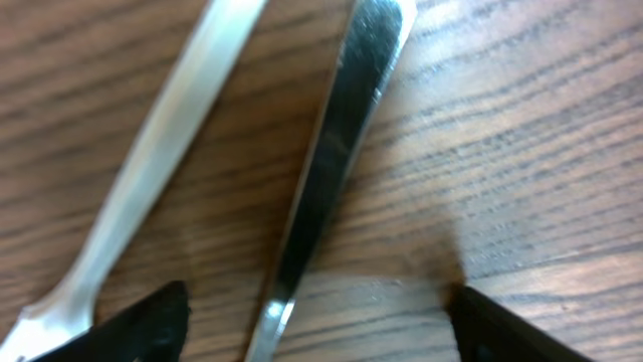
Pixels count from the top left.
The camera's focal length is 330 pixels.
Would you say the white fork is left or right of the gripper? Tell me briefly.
left

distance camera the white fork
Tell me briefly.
Maybe 10.1 cm.

